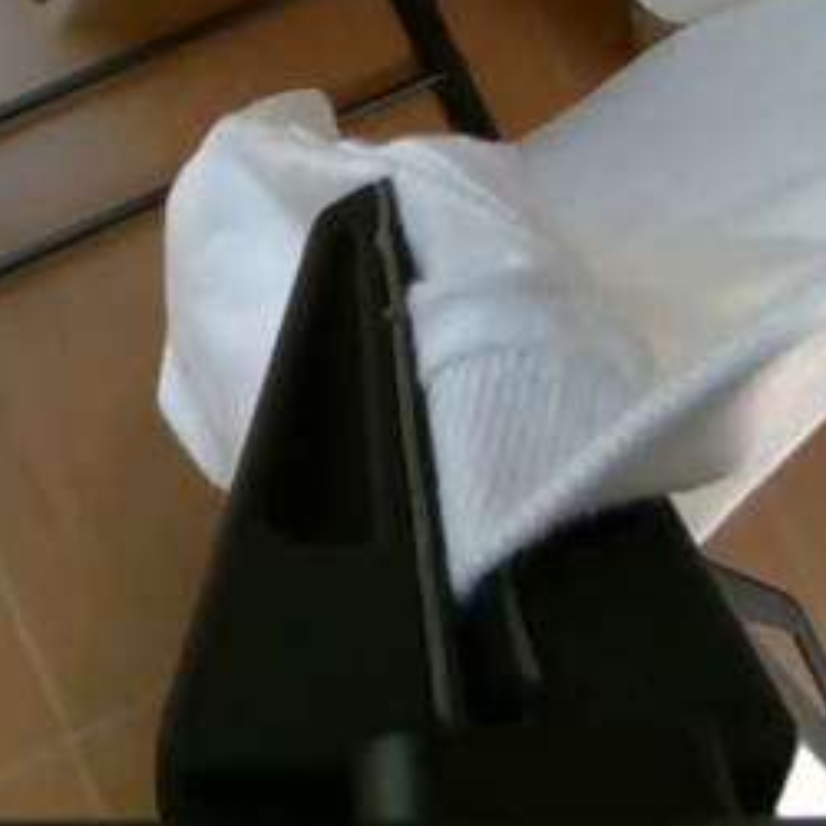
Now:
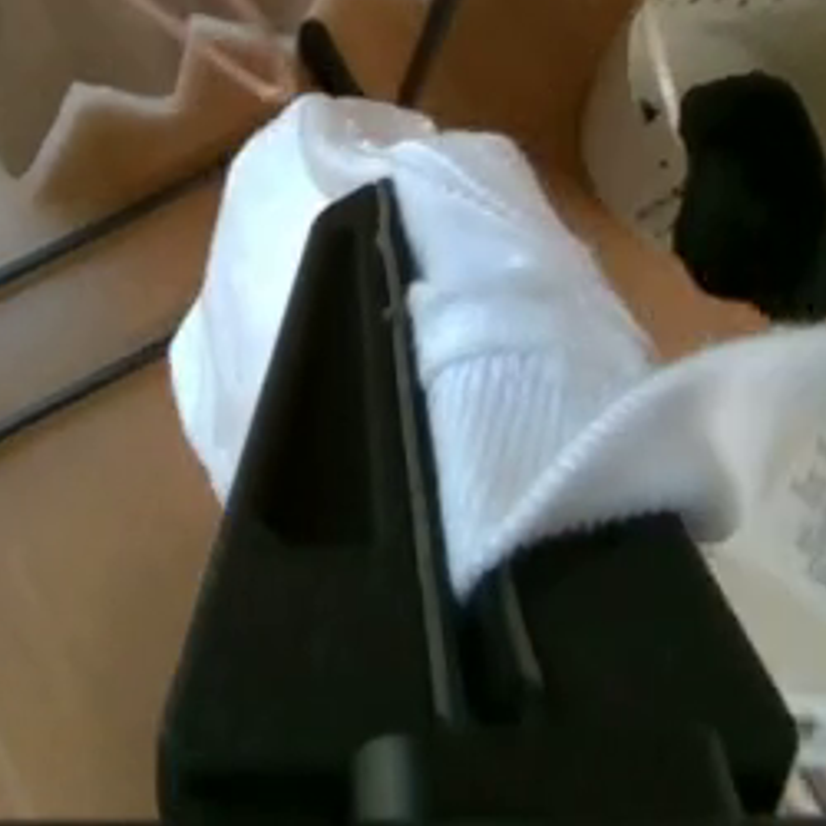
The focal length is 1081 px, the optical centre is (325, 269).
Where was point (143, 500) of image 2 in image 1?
[155, 340]
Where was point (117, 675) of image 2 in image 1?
[121, 510]
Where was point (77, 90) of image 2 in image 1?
out of view
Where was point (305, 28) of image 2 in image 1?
out of view
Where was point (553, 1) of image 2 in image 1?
out of view
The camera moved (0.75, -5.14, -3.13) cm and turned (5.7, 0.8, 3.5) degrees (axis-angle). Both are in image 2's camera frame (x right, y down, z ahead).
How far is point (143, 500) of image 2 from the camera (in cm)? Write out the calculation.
In image 1: (155, 340)
Lens distortion: small
Corrected for the turn = (155, 340) rotated by (-5.7, -0.8, -3.5) degrees = (145, 460)
Disparity in y = 460 - 500 = -40 px
Pixels from centre = 460 - 269 = 191 px
Depth = (focal length × move down - pixels from centre × move ahead) / disparity = (1081 × (-5.14) - 191 × (-3.13)) / (-40) = (-5556.34 - (-597.83)) / (-40) = -4958.51 / (-40) = 124.0 cm
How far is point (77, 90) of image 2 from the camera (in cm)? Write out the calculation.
In image 1: out of view, so can't triangulate
Depth ≈ 135.9 cm
